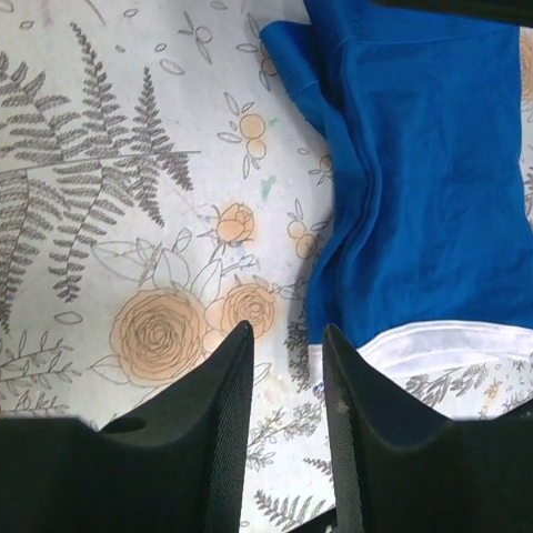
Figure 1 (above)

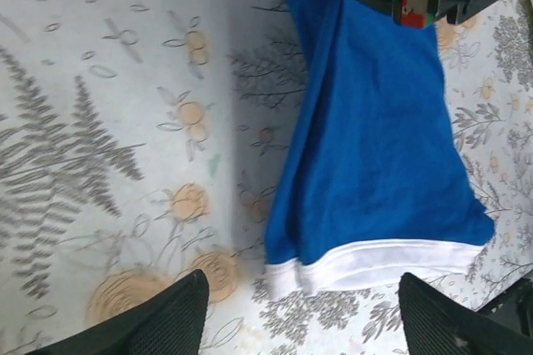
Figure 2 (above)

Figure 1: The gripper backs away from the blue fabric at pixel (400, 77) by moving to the left.
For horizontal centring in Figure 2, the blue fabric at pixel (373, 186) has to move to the left.
